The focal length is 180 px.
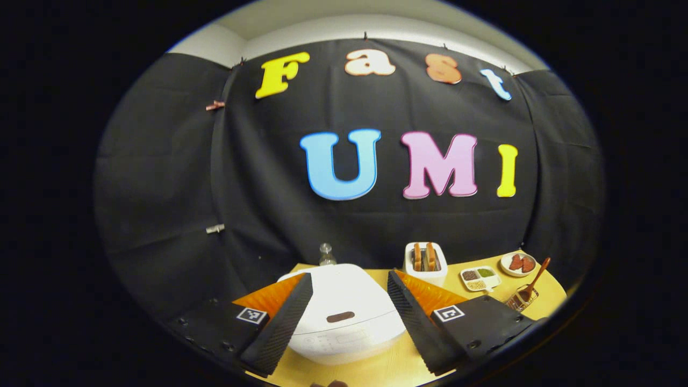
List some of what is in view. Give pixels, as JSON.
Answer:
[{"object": "white rice cooker", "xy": [344, 322]}]

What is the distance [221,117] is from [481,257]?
5.149 feet

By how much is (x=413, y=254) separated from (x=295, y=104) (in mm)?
808

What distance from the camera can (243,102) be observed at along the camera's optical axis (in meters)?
0.637

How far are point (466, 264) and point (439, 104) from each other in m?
0.798

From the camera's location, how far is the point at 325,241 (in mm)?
713

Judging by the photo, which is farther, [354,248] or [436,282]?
[354,248]

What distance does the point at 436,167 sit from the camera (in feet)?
1.991

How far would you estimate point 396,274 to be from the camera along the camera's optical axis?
0.133m

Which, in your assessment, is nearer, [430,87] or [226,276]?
[430,87]

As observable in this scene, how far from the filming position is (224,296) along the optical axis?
584 mm

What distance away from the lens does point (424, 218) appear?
0.648 m

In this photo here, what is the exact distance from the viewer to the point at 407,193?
0.649 meters

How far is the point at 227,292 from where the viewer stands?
606 mm

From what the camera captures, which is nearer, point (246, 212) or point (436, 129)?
point (436, 129)

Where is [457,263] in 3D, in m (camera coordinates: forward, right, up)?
(0.634, 0.529, -0.354)

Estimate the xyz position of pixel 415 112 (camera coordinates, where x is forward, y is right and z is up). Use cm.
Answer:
(57.7, 28.5, 39.4)

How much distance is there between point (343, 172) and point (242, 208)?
52.0 cm
